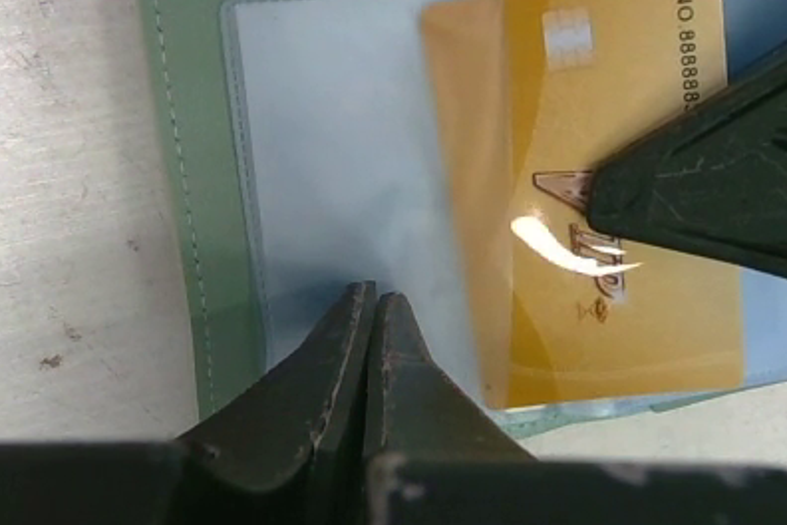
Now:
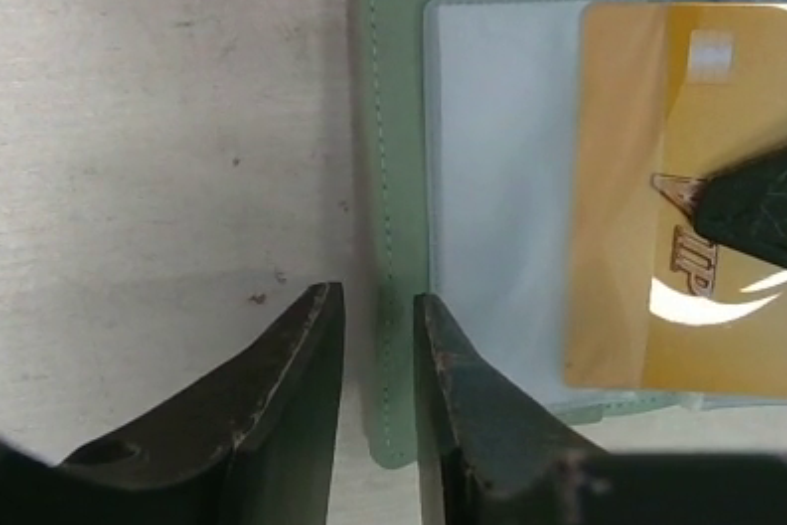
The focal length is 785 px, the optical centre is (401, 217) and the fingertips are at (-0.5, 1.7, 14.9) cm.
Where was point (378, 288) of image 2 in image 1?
[192, 326]
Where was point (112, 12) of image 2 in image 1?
out of view
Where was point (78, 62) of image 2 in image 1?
out of view
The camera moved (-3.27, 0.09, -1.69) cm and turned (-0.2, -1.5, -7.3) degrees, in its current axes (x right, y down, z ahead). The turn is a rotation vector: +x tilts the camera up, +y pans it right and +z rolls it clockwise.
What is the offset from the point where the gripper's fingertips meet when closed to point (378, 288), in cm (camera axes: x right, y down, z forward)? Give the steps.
Match in image 1: (192, 326)
Lens distortion: small
With the camera's turn undone = (192, 326) rotated by (0.2, 1.5, 7.3) degrees = (202, 297)
Parallax in x = 202 - 378 = -176 px
Pixels from centre = 202 - 401 = -199 px
Depth = (focal length * move right - pixels from centre * move ahead) / parallax = (785 * (-3.27) - (-199) * (-1.69)) / (-176) = (-2566.95 - 336.31) / (-176) = -2903.26 / (-176) = 16.5 cm
Right of the camera = (x - centre x) * depth / focal length = (378 - 401) * 16.5 / 785 = -0.5 cm
Down from the camera = (y - centre y) * depth / focal length = (288 - 217) * 16.5 / 785 = 1.5 cm
From the fingertips = (right, down, depth) - fingertips = (-0.5, 1.5, 16.5) - (-0.5, 1.7, 14.9) = (0.0, -0.2, 1.6) cm
Between the fingers? maybe
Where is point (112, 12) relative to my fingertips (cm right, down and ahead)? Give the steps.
Match in image 1: out of view, so can't triangulate
Depth by eye ~ 13.4 cm
Right of the camera = (x - centre x) * depth / focal length = (112 - 401) * 13.4 / 785 = -4.9 cm
Down from the camera = (y - centre y) * depth / focal length = (12 - 217) * 13.4 / 785 = -3.5 cm
From the fingertips = (right, down, depth) - fingertips = (-4.9, -3.5, 13.4) - (-0.5, 1.7, 14.9) = (-4.4, -5.2, -1.5) cm
Between the fingers? no
